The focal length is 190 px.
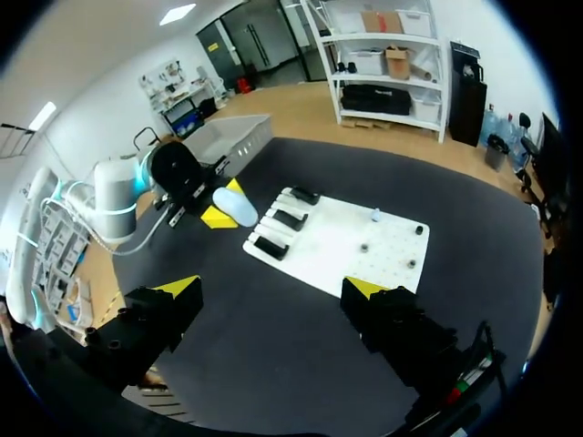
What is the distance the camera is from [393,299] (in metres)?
0.071

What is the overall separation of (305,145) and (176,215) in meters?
0.386

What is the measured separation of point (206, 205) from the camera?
26.0 cm

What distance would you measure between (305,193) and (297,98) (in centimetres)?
299.9

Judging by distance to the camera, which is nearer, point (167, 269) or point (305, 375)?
point (305, 375)

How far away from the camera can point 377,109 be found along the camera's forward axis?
5.155ft

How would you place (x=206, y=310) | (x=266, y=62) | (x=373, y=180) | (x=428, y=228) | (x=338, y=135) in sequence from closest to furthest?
(x=428, y=228)
(x=206, y=310)
(x=373, y=180)
(x=338, y=135)
(x=266, y=62)

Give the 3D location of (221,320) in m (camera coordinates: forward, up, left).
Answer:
(0.277, -0.180, 0.096)

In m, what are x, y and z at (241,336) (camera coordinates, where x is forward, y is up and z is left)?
(0.251, -0.192, 0.058)

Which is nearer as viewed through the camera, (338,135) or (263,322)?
(263,322)

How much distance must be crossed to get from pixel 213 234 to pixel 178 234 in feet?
0.391

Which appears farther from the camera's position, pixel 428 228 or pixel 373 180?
pixel 373 180

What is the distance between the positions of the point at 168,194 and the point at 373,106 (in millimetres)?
2024

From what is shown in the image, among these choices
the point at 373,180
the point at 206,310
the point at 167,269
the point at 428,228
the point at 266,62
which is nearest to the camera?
the point at 428,228

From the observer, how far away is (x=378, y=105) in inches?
59.98

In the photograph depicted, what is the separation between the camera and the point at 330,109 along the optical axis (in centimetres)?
217.4

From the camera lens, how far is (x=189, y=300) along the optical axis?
89 mm

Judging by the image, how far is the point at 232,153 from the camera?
47.4 cm

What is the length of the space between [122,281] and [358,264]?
2.060 ft

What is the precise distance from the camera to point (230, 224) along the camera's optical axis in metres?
0.221

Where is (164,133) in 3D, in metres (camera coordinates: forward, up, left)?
(3.399, 1.724, 2.486)

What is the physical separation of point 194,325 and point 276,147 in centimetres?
49.2

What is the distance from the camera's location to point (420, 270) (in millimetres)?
217
